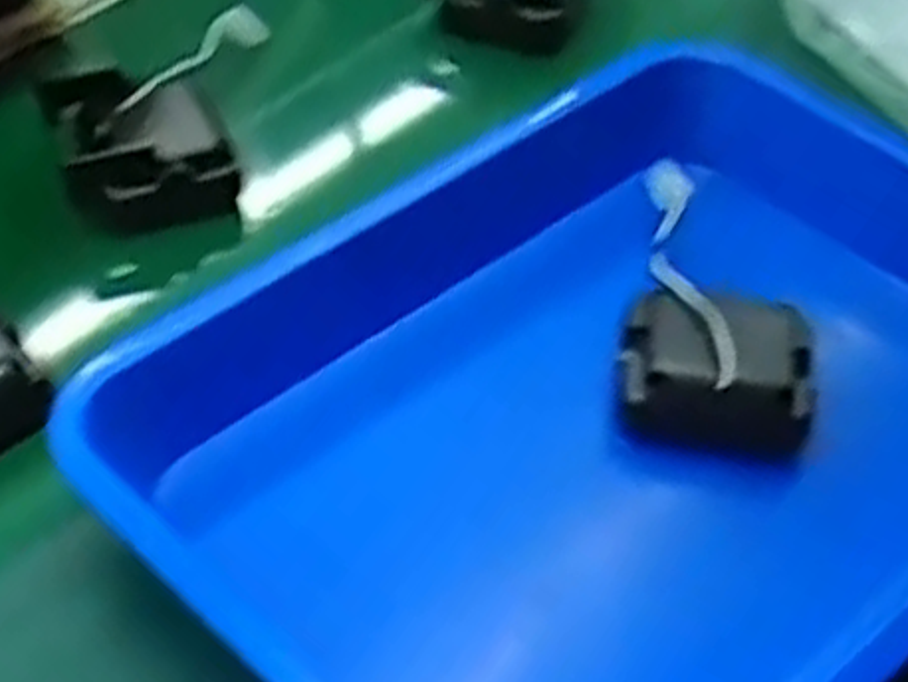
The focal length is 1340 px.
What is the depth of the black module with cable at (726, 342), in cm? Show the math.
Endpoints: (678, 164), (678, 448)
True span ≈ 11.2 cm
Span in pixels = 448 - 164 = 284 px
Distance from the camera = focal length · true span / span in pixels = 1340 · 11.2 / 284 = 52.8 cm
